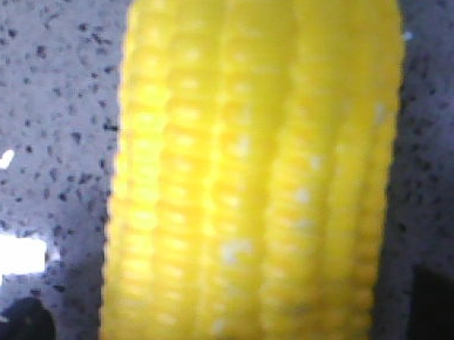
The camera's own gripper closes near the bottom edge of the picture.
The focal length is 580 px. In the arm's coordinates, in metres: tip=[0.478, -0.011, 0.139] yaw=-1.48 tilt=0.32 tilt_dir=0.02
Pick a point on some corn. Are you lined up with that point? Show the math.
Corn: at (264, 43)
Where the gripper would land: (239, 335)
Gap right in the image ≈ 0.004 m
Gap up in the image ≈ 0.052 m
Image right, in the arm's axes = (cos(yaw), sin(yaw)) = (cos(-1.48), sin(-1.48)) = (0.091, -0.996)
Image up, in the arm's axes = (-sin(yaw), cos(yaw)) = (0.996, 0.091)
Move = gap right · image right + gap up · image up = 0.004 · (0.091, -0.996) + 0.052 · (0.996, 0.091) = (0.052, 0.001) m
New position = tip + move = (0.478, -0.011) + (0.052, 0.001) = (0.530, -0.010) m
Distance to move = √(0.052² + 0.001²) = 0.052 m
Lined up (within 0.02 m)? 0.052 ≥ 0.02, so no
